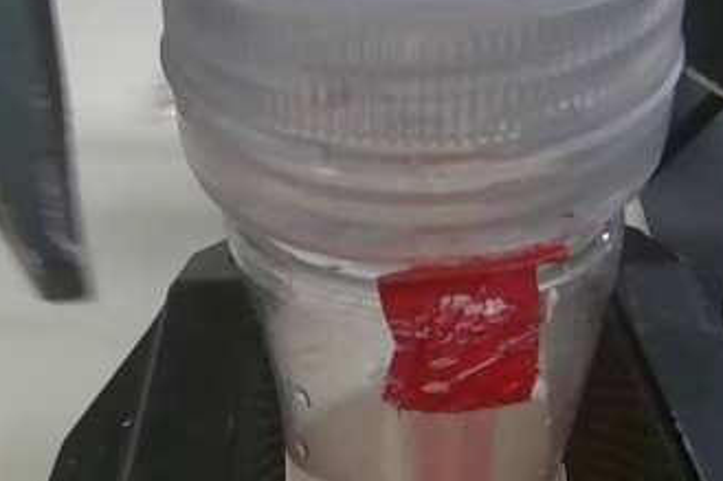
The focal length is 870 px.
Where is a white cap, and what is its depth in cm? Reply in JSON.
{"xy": [423, 53], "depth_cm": 5.2}
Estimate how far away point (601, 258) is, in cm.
6.4
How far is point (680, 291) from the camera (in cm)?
6.8
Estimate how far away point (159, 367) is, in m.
0.066
